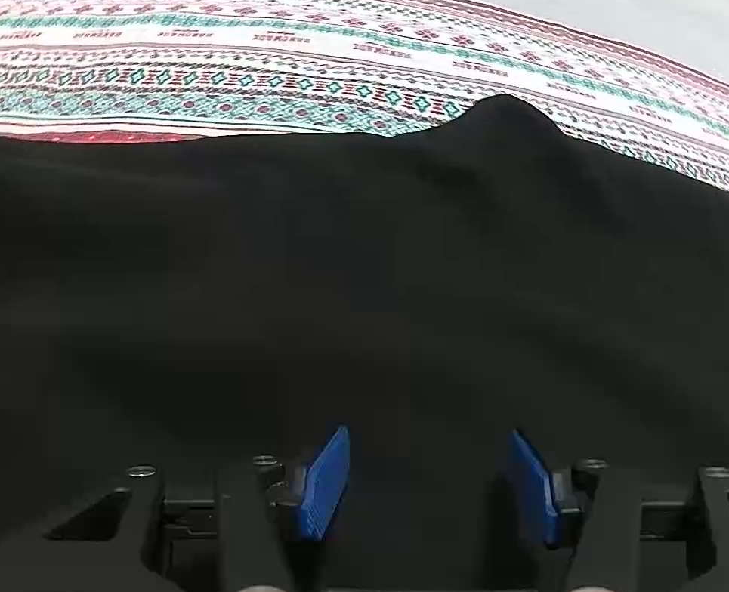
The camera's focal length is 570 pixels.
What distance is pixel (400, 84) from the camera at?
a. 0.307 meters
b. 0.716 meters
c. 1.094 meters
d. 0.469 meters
a
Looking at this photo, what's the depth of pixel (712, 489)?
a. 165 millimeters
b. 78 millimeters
b
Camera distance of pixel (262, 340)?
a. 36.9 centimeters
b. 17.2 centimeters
b
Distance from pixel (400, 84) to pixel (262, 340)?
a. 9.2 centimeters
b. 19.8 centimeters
b
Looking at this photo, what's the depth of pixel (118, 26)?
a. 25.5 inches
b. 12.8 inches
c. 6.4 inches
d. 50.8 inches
b
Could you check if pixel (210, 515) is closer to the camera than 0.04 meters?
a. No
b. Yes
a
